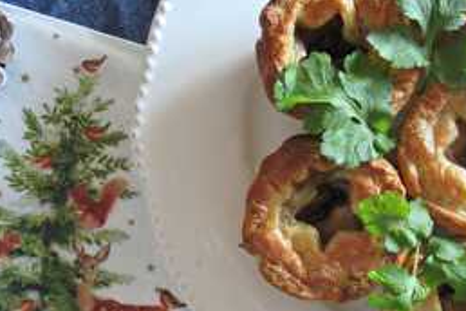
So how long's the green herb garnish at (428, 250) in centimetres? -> It comes to about 5.7 cm.
